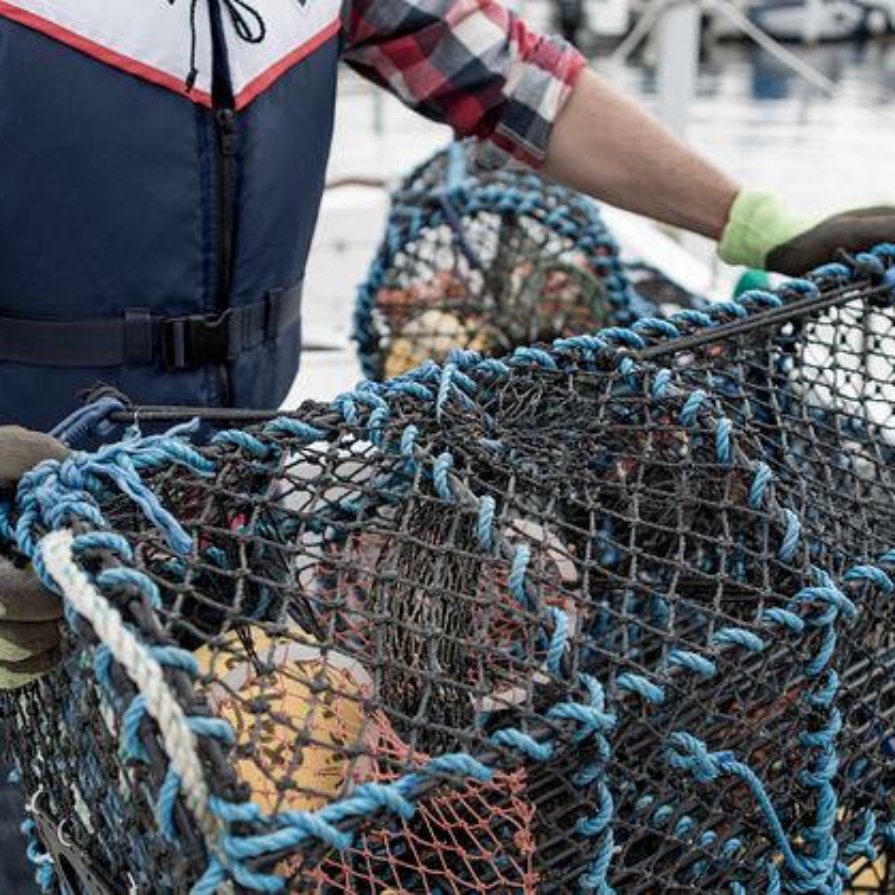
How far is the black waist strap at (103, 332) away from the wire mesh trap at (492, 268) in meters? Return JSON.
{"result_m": 0.67}
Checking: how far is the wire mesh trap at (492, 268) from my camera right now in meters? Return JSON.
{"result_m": 1.91}
